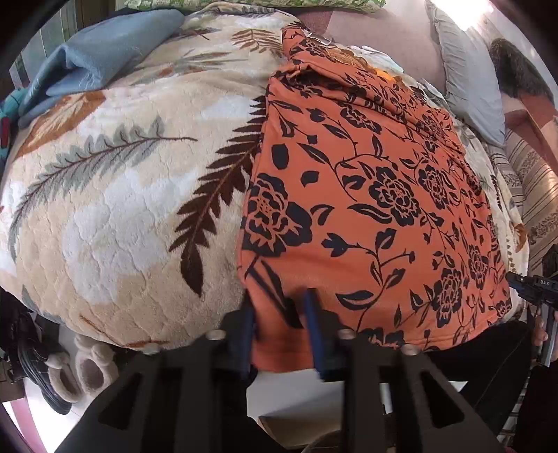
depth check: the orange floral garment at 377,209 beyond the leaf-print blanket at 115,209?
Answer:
yes
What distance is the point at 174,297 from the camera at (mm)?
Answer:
130 millimeters
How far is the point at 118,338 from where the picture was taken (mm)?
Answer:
115 millimeters
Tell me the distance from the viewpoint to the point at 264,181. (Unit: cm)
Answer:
15.7 centimeters
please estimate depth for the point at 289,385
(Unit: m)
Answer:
0.479 meters
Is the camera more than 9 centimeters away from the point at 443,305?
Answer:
yes
